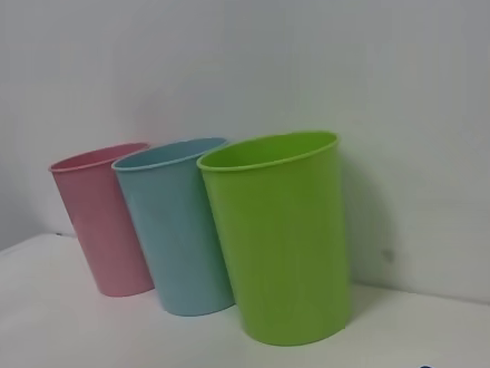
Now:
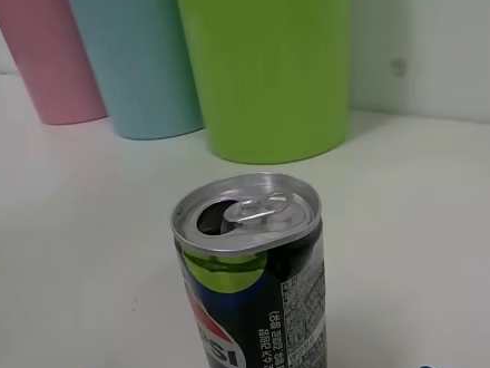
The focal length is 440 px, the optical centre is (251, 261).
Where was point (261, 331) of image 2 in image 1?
out of view
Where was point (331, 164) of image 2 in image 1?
[340, 345]
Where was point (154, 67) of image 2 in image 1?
[196, 264]
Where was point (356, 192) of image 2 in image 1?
out of view
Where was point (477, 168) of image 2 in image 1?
[456, 351]
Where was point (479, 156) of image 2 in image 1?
[458, 337]
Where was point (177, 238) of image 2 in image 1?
out of view
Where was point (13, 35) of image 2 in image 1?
[83, 233]
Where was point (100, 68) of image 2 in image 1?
[153, 264]
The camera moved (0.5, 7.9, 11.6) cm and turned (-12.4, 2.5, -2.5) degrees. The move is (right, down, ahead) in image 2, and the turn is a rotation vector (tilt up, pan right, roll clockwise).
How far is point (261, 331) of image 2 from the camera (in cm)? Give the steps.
In image 1: out of view, so can't triangulate
Estimated depth ≈ 15.1 cm
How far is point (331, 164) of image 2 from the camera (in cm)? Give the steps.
In image 1: (340, 345)
Lens distortion: small
With the camera's turn undone = (340, 345) rotated by (12.4, -2.5, 2.5) degrees = (317, 252)
Parallax in y = 252 - 164 = 88 px
Pixels from centre = 252 - 261 = -9 px
Depth = (focal length × move down - pixels from centre × move ahead) / parallax = (440 × 7.9 - (-9) × 11.6) / 88 = (3476 - (-104.4)) / 88 = 3580.4 / 88 = 40.7 cm
